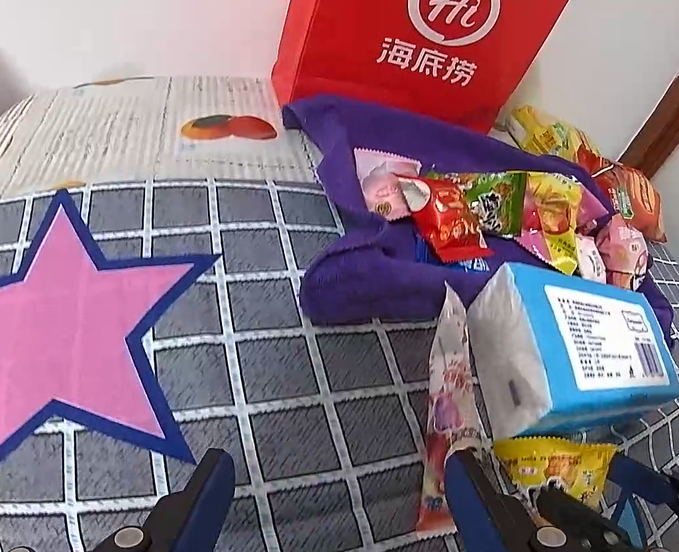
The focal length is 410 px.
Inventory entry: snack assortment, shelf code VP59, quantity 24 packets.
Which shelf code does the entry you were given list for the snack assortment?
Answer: The shelf code listed is VP59.
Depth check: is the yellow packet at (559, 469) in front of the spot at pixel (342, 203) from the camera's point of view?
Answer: Yes
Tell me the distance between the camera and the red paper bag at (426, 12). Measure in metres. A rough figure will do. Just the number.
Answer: 0.29
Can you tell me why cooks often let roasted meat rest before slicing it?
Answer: Resting helps the meat hold on to its juices, so less runs out when it is cut.
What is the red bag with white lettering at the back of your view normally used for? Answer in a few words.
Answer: Carrying things.
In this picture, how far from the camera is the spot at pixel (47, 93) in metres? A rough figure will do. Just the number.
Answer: 0.32
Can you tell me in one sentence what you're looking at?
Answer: I see small colourful snack packets on a purple cloth, with a blue and white package, a red bag and a patterned pillow around them on a grey checked cover with a pink star.
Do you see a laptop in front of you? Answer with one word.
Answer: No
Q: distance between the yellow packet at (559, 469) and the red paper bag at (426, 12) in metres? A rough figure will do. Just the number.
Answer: 0.35
